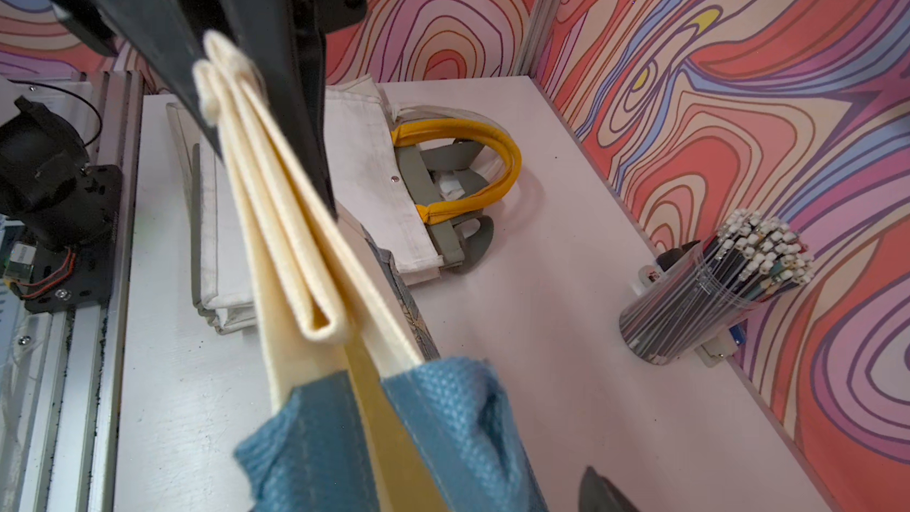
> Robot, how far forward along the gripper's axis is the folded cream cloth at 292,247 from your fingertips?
0.9 cm
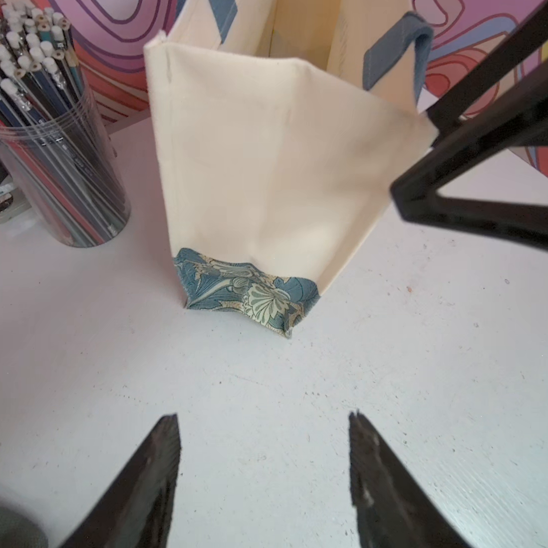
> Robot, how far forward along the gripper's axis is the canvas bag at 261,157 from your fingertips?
11.2 cm
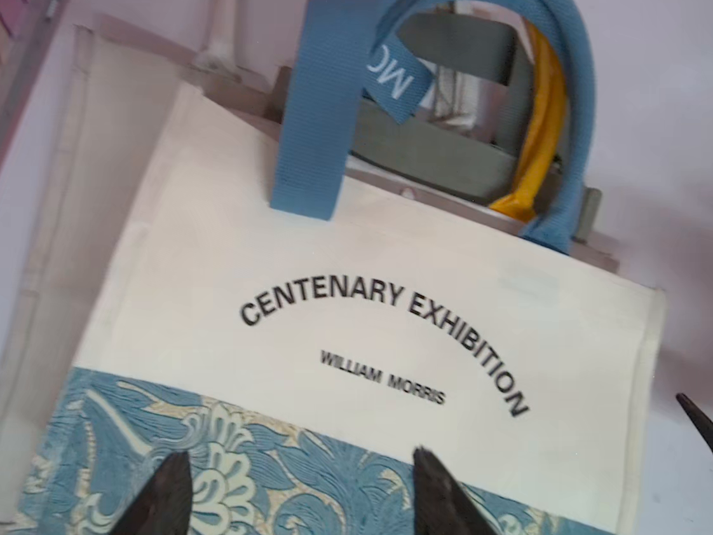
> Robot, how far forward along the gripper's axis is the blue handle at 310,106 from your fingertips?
16.8 cm
